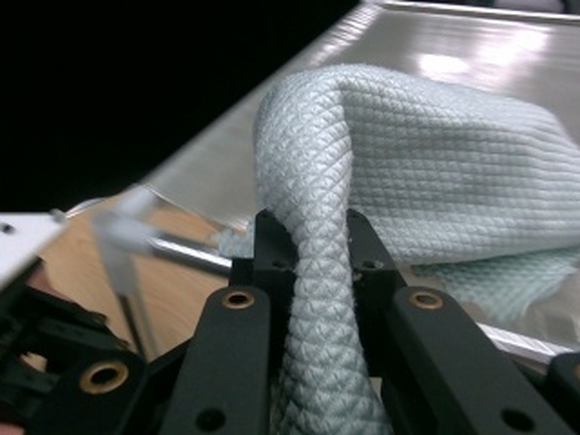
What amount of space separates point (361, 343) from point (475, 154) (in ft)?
0.258

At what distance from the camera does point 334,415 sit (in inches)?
2.62

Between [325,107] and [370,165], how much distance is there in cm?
2.9

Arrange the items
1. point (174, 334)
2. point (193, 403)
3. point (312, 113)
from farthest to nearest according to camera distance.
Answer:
1. point (174, 334)
2. point (312, 113)
3. point (193, 403)

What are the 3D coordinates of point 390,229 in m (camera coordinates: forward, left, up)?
(0.129, -0.033, -0.004)

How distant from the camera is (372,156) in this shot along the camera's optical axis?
0.112m

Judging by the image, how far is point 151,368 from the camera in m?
0.062

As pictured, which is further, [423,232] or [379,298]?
[423,232]

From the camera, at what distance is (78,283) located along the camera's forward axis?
0.369 meters

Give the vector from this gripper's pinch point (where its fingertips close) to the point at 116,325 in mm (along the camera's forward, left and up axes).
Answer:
(222, 155, -87)

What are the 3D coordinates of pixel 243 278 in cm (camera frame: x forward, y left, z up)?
(8.7, 1.0, -1.3)

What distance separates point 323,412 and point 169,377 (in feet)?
0.087

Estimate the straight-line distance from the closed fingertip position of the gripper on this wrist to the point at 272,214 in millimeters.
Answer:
21

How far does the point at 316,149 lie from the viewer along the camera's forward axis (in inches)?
3.44

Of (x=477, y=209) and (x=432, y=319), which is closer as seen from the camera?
(x=432, y=319)

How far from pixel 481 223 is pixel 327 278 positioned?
8.8 cm

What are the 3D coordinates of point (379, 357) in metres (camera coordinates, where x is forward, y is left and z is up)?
(0.079, -0.018, -0.028)

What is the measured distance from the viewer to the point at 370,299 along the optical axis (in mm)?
78

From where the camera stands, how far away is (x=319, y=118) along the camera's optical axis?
0.091 metres

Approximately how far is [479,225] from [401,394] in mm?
91

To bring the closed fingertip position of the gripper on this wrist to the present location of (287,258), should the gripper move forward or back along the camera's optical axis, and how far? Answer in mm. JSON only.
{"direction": "back", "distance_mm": 32}

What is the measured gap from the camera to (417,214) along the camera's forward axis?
0.432ft

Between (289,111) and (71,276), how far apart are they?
36.3cm

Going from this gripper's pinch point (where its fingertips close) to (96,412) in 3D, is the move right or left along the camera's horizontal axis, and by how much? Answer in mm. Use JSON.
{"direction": "left", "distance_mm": 30}

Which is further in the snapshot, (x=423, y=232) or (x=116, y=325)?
(x=116, y=325)

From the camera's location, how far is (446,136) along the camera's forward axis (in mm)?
118

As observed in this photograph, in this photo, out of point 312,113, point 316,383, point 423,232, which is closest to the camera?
point 316,383
